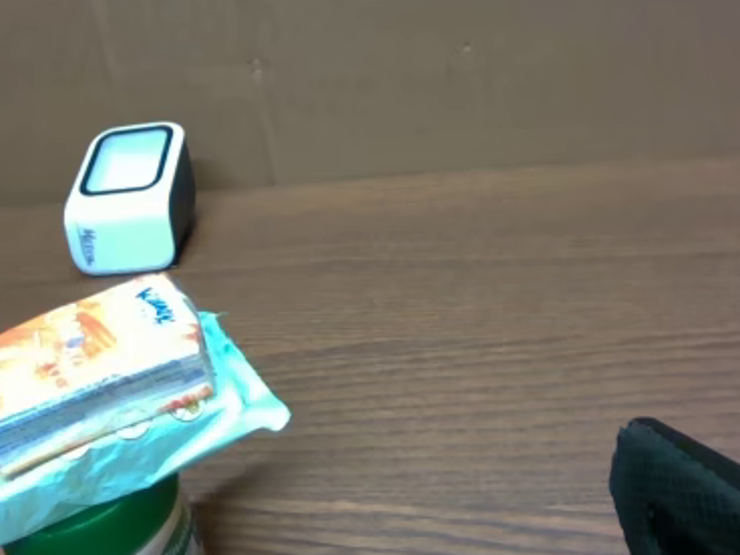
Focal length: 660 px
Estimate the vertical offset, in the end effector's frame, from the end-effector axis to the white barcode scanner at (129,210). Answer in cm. It's 14.1 cm down in the gripper's frame.
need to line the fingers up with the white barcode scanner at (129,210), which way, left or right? Left, that's it.
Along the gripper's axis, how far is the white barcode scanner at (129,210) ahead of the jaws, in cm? 38.9 cm more.
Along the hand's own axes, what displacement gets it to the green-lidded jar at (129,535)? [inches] It's 2.3 in to the left, 4.8 in down and 3.2 in forward.
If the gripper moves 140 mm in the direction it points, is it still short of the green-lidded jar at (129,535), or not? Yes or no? no
